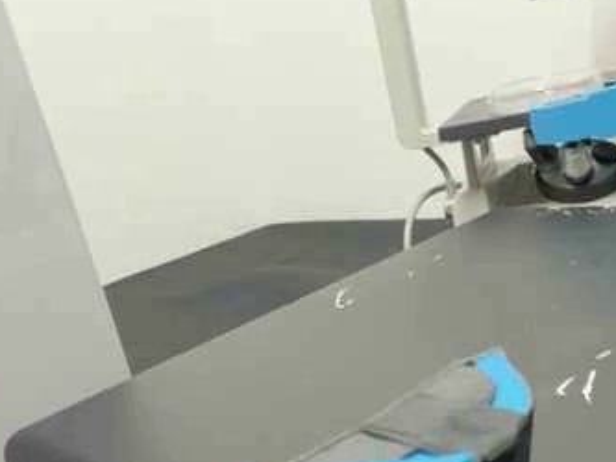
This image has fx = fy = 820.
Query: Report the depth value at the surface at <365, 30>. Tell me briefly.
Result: 113.3 cm or so.
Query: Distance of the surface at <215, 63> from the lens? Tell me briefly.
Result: Around 133.6 cm.
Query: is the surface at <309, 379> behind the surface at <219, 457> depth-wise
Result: Yes.
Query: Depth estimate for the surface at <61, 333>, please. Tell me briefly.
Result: Somewhere near 41.2 cm.
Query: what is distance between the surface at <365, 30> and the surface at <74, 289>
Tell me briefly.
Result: It comes to 79.5 cm.
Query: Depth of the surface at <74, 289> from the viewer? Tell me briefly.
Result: It's 42.1 cm away.
